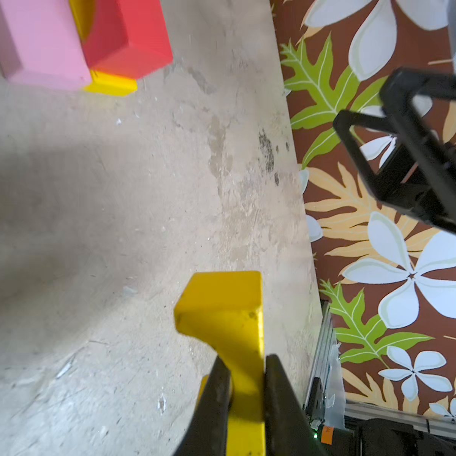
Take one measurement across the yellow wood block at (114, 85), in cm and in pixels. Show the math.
Actual size ≈ 2.4 cm
Endpoints: (92, 81), (136, 90)
Size in the image = sqrt((136 - 92)^2 + (90 - 81)^2) = 45 px
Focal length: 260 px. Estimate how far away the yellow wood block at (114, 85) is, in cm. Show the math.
Distance = focal length * actual size / size in the image = 260 * 2.4 / 45 = 13.9 cm
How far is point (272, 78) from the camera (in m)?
0.42
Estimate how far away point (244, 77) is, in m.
0.32
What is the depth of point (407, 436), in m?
0.34
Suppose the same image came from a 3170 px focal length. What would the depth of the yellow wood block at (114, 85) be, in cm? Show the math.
Distance = focal length * actual size / size in the image = 3170 * 2.4 / 45 = 169.1 cm
